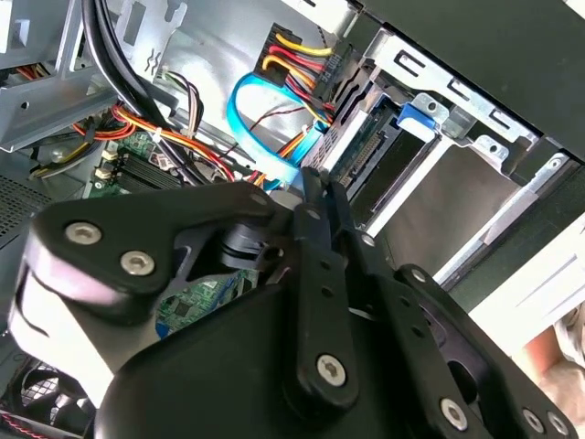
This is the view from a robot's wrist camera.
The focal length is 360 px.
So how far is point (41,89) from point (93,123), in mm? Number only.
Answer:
89
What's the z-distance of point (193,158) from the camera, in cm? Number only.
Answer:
27.1
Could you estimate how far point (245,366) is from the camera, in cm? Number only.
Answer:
6.7
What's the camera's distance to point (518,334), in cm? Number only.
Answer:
43.5
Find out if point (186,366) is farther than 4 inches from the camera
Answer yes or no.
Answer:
no
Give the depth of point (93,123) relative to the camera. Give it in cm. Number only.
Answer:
27.8
